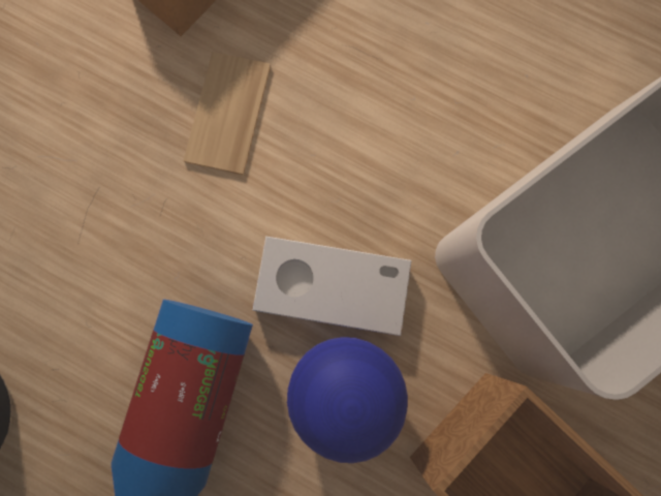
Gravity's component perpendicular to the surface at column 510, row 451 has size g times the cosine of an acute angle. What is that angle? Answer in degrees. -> About 0 degrees
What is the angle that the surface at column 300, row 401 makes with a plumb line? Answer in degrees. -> About 38 degrees
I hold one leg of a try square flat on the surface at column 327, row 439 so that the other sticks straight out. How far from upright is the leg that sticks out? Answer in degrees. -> About 37 degrees
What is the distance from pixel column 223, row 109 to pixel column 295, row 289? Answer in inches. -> About 4 in
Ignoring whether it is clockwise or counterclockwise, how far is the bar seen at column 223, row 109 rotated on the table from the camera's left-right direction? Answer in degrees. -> About 78 degrees
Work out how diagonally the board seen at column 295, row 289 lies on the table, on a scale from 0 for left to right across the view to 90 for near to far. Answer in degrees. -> About 9 degrees
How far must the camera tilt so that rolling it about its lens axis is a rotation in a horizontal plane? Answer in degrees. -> About 8 degrees
